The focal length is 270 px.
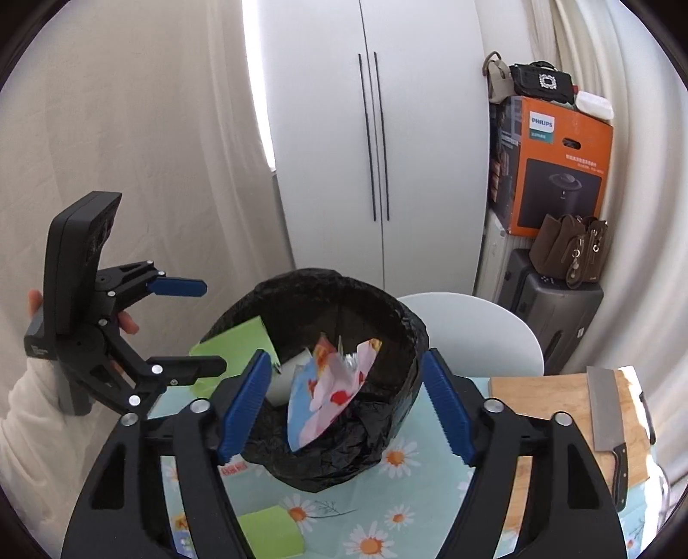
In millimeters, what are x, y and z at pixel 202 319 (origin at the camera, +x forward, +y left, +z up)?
(803, 474, -113)

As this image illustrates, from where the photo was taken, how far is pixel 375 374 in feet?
1.231

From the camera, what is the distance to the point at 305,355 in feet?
1.226

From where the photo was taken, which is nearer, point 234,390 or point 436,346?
point 234,390

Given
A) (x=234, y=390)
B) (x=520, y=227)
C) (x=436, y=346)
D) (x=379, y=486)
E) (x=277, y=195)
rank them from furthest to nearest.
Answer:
1. (x=277, y=195)
2. (x=520, y=227)
3. (x=436, y=346)
4. (x=379, y=486)
5. (x=234, y=390)

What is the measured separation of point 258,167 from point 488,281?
1.189 meters

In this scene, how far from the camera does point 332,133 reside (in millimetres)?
1022

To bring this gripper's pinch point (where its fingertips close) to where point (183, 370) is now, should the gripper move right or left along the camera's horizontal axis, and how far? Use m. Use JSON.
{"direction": "left", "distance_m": 0.101}

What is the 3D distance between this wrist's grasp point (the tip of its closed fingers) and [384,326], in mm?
215

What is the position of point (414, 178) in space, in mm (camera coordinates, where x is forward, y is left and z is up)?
(1065, -313, 471)

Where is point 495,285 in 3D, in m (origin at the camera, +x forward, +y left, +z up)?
(1.052, -0.686, 0.002)

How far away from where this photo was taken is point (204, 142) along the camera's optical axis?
70.1 cm

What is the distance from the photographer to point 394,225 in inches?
48.00

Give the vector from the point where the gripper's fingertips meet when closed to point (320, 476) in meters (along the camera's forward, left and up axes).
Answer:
(0.027, 0.018, -0.102)

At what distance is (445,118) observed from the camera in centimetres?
87.2

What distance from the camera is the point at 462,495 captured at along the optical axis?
23.7 centimetres

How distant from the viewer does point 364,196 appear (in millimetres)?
1169

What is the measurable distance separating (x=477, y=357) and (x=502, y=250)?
712 mm

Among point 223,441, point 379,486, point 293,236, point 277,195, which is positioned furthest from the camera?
point 293,236

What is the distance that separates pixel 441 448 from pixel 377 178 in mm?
1067

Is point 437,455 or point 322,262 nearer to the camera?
point 437,455

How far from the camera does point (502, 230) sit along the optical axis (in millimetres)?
930

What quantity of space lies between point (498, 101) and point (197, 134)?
1091 millimetres

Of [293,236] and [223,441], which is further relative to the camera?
[293,236]

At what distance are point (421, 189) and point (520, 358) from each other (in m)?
0.894

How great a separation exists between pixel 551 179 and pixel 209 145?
119.0cm

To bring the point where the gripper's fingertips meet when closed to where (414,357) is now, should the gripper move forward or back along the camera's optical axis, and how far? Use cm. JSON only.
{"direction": "forward", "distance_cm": 10.3}
